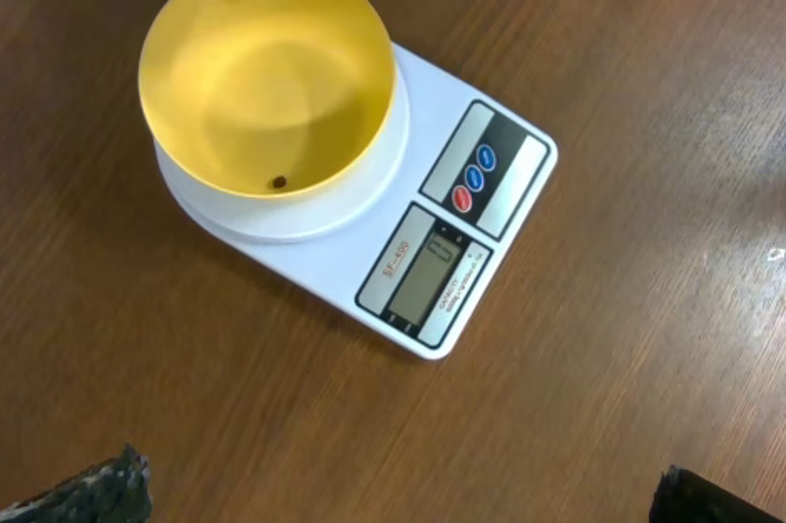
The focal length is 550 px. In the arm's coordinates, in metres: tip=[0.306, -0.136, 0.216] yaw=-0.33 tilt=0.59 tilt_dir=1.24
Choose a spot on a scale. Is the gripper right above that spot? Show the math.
Scale: pixel (449, 251)
Where the gripper would land: (406, 412)
Offset right in the picture ≈ 0.024 m
Offset up in the picture ≈ 0.093 m
Picture right, in the arm's axes = (cos(yaw), sin(yaw)) = (cos(-0.33), sin(-0.33)) = (0.946, -0.324)
Picture up, in the arm's axes = (-sin(yaw), cos(yaw)) = (0.324, 0.946)
Move = offset right × picture right + offset up × picture up = 0.024 × (0.946, -0.324) + 0.093 × (0.324, 0.946) = (0.053, 0.080) m
Target = tip + move = (0.306, -0.136) + (0.053, 0.080) = (0.359, -0.056) m
Distance to move = √(0.053² + 0.080²) = 0.096 m
Lined up (within 0.02 m)? 0.096 ≥ 0.02, so no
